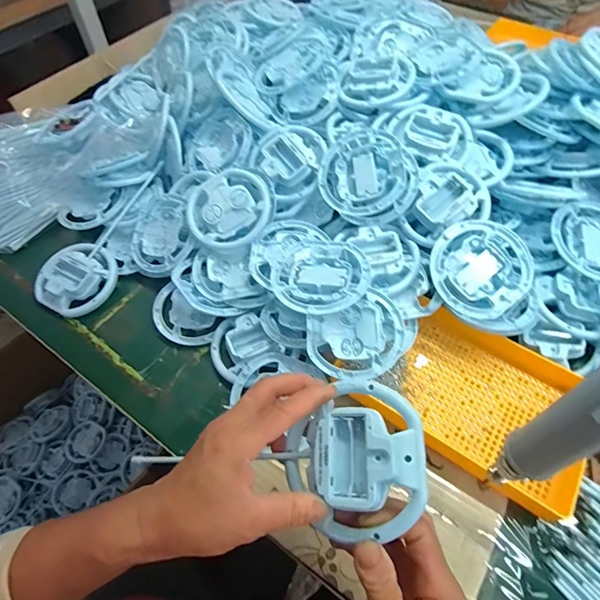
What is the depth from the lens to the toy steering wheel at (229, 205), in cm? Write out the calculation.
Edge pixels: (185, 210), (273, 210)
Physical span across the view ≈ 11.0 cm
Apparent span = 273 - 185 = 88 px
Focal length ≈ 390 px
Depth = focal length * physical span / apparent span = 390 * 11.0 / 88 = 48.8 cm
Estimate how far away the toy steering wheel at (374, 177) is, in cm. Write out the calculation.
Edge pixels: (317, 177), (419, 177)
Physical span across the view ≈ 12.1 cm
Apparent span = 419 - 317 = 102 px
Depth = focal length * physical span / apparent span = 390 * 12.1 / 102 = 46.3 cm
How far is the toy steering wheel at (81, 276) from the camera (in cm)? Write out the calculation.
Edge pixels: (35, 280), (118, 280)
Physical span across the view ≈ 10.9 cm
Apparent span = 118 - 35 = 83 px
Depth = focal length * physical span / apparent span = 390 * 10.9 / 83 = 51.2 cm
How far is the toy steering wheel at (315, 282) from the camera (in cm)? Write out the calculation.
Edge pixels: (270, 279), (371, 279)
Physical span across the view ≈ 11.0 cm
Apparent span = 371 - 270 = 101 px
Depth = focal length * physical span / apparent span = 390 * 11.0 / 101 = 42.5 cm
